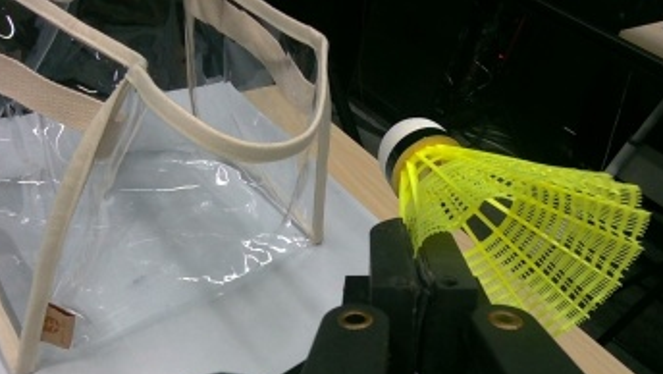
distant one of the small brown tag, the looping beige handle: small brown tag
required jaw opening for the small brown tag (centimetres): 2.0
